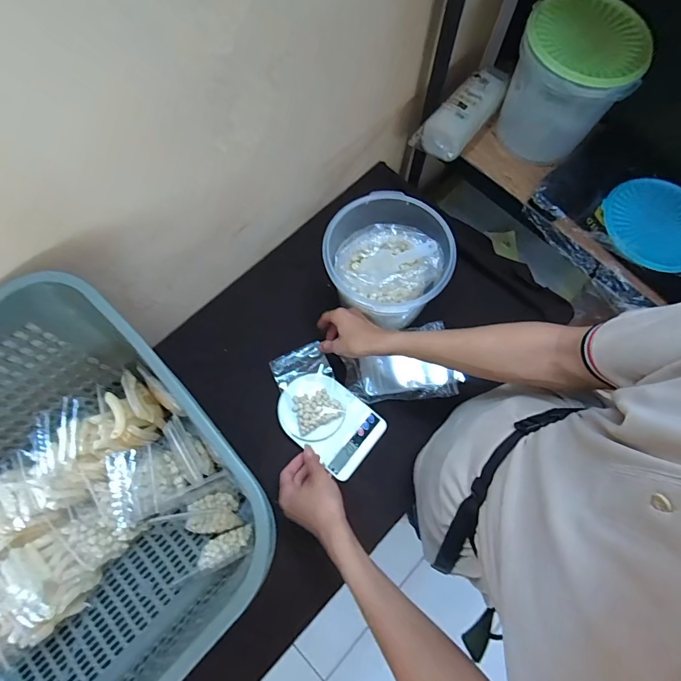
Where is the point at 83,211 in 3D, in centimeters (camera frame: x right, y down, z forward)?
(-32.3, -16.3, 49.3)

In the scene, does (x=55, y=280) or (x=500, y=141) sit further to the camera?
(x=500, y=141)

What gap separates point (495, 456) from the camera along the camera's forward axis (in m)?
0.46

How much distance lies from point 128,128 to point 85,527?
58.1 cm

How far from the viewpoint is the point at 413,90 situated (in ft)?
2.90

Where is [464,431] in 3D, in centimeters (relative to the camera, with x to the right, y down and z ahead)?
(17.1, 12.5, 53.3)

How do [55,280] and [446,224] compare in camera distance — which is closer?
[55,280]

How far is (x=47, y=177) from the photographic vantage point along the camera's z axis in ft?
1.47

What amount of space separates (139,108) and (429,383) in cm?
59.9

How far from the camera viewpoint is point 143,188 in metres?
0.50

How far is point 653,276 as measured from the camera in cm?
71.8

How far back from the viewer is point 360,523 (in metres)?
0.66

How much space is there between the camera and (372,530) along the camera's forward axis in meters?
0.66

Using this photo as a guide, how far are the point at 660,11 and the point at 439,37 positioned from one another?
388mm

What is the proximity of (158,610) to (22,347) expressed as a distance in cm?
45.3

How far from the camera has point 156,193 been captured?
51.8 cm

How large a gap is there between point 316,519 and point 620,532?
1.157 ft

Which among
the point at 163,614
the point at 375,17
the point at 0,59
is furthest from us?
the point at 375,17

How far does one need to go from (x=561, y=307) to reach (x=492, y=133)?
0.41 metres

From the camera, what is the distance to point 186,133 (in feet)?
1.58

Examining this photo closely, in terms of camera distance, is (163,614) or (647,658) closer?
(647,658)

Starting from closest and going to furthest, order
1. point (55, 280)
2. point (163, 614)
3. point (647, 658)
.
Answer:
point (647, 658), point (55, 280), point (163, 614)

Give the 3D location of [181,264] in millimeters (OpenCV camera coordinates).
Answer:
(-273, -132, 673)
